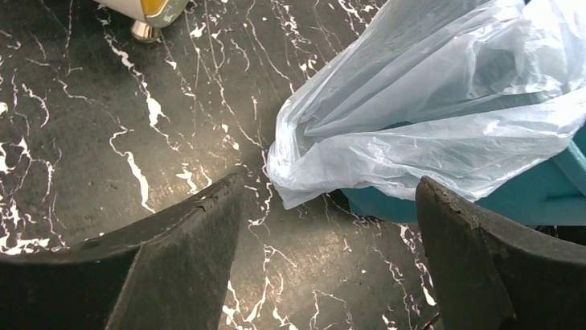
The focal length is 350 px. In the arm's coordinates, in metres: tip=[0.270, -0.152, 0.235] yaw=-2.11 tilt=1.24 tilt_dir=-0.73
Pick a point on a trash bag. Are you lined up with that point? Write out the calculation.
Trash bag: at (450, 100)
Spot straight below the gripper: (223, 221)
Gap right in the picture ≈ 0.050 m
Gap up in the picture ≈ 0.038 m
Picture right, in the arm's axes = (cos(yaw), sin(yaw)) = (cos(-2.11), sin(-2.11)) = (-0.513, -0.858)
Picture up, in the arm's axes = (-sin(yaw), cos(yaw)) = (0.858, -0.513)
Move = gap right × picture right + gap up × picture up = 0.050 × (-0.513, -0.858) + 0.038 × (0.858, -0.513) = (0.007, -0.062) m
New position = tip + move = (0.270, -0.152) + (0.007, -0.062) = (0.277, -0.214) m
Distance to move = √(0.007² + (-0.062)²) = 0.062 m
Lined up (within 0.02 m)? 0.062 ≥ 0.02, so no
